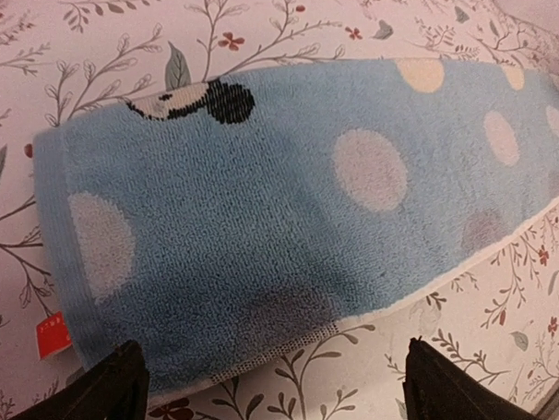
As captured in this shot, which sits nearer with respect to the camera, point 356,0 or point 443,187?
point 443,187

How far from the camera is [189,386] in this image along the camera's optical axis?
0.10 meters

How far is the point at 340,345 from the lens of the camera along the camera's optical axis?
0.14 m

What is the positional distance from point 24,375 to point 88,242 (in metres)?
0.07

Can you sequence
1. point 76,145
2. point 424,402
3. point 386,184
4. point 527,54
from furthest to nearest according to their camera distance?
point 527,54 → point 386,184 → point 76,145 → point 424,402

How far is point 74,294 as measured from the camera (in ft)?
0.32

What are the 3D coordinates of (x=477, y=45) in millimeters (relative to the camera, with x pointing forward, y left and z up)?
(227, -186, 152)

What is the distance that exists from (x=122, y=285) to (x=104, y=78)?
102 millimetres

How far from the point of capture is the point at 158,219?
0.11 m

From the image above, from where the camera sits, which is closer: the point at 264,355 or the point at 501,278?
the point at 264,355

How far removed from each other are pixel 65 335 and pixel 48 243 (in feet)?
0.12

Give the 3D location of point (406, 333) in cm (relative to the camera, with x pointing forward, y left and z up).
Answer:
(14.6, -6.6, -6.4)

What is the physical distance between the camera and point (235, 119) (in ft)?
0.44

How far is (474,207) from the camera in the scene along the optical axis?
0.545ft

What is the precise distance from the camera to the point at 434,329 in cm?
15.1

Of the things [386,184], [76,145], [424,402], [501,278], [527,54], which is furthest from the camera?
[527,54]

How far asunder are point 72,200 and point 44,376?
0.08m

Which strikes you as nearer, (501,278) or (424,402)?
(424,402)

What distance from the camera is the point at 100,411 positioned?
62 mm

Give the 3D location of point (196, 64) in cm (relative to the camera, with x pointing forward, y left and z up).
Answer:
(14.7, 4.2, 7.5)

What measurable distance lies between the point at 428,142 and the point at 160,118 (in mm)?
143

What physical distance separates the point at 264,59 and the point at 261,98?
36mm

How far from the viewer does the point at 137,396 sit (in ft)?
0.27
